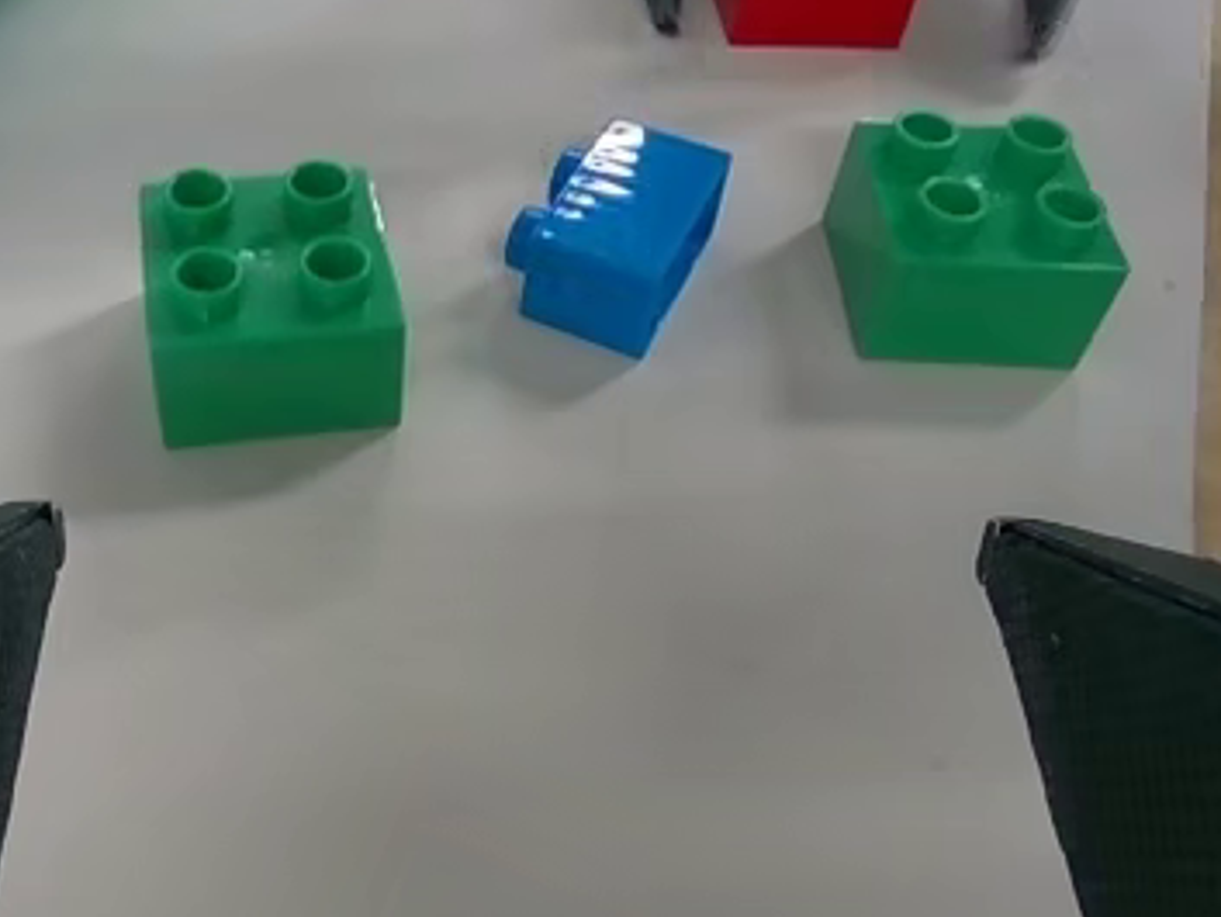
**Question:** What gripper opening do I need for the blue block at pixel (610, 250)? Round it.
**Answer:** 2 centimetres.

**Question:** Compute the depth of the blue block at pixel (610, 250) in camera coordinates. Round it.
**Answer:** 19 centimetres.

